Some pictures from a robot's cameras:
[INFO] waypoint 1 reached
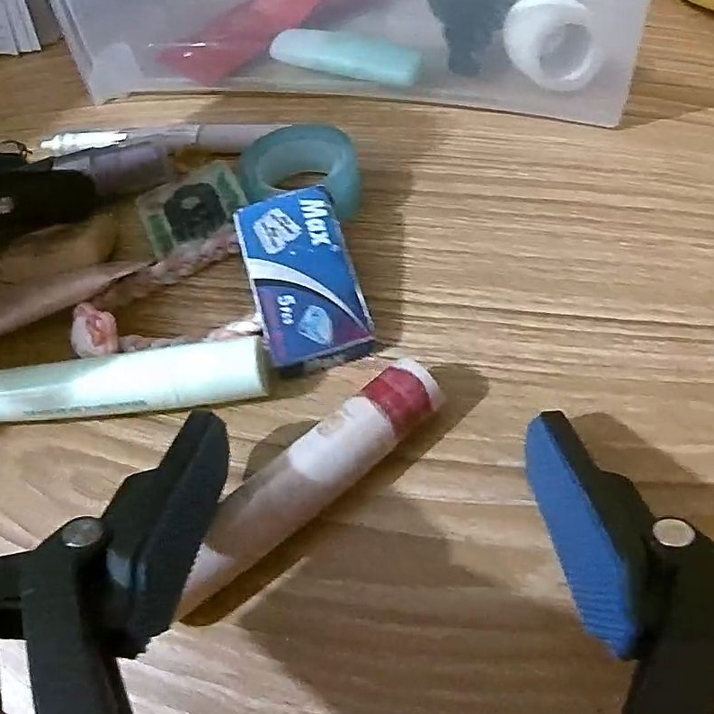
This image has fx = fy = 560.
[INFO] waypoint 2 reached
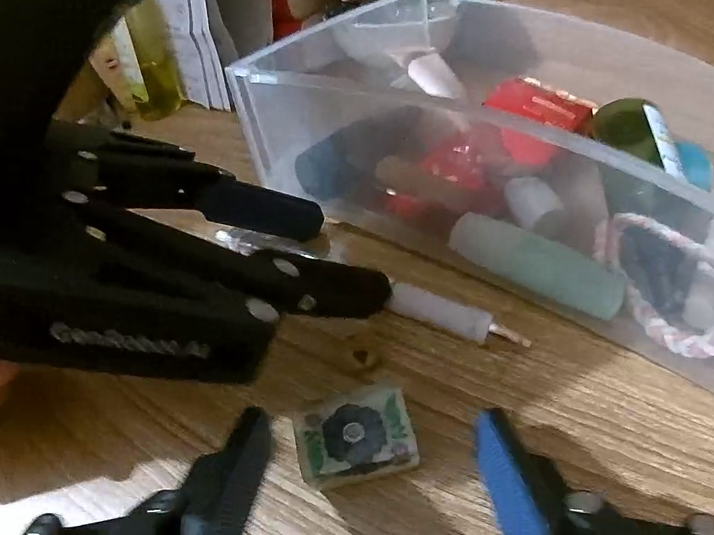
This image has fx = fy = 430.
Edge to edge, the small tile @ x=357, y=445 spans 3.5 centimeters.
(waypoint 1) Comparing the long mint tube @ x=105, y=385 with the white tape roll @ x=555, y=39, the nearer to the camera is the long mint tube.
